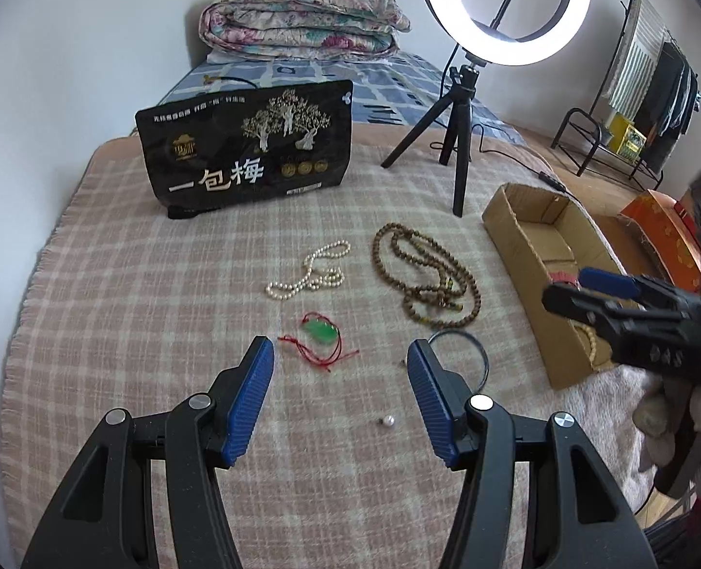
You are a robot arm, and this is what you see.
Of pixel (550, 97) and pixel (413, 57), the one with the larger depth is pixel (550, 97).
From the camera's viewpoint, the farther of pixel (456, 460) and pixel (423, 203) is pixel (423, 203).
The additional distance from the camera to pixel (561, 253), beyond pixel (309, 350), is 0.121 m.
The distance from the camera to pixel (485, 412) comes out to 0.072 m.
